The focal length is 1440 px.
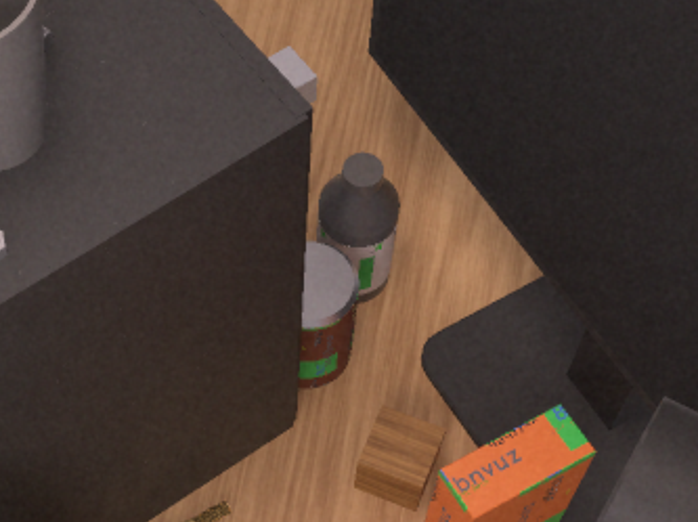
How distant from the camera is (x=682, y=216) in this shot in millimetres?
880

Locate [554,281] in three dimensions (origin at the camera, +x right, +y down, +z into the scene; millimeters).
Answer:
(147, 16, 1066)

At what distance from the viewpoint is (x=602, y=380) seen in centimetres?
109.1

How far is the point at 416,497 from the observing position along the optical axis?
1065mm

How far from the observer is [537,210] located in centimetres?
103.7

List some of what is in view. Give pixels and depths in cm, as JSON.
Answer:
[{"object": "bottle", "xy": [361, 221], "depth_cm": 108.2}]

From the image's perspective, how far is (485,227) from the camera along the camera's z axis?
4.001 ft

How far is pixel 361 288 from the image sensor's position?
3.791ft

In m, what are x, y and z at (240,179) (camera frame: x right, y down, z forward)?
(-0.058, -0.044, 0.776)

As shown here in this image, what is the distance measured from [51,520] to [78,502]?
0.022 meters

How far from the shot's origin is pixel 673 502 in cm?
59.7

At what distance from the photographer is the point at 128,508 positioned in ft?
3.363
